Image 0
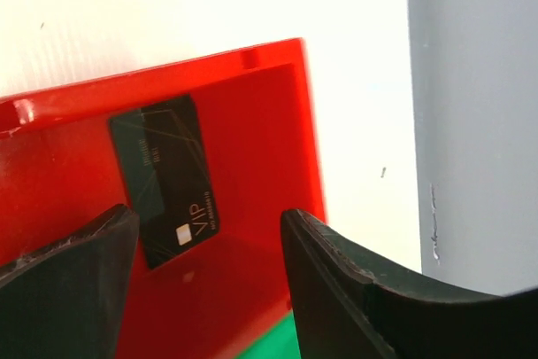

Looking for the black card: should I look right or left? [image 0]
left
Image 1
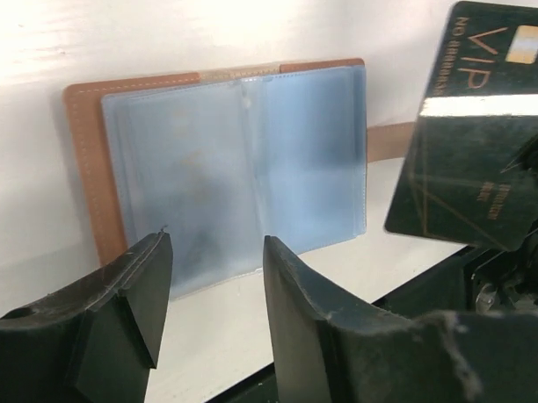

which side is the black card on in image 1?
right
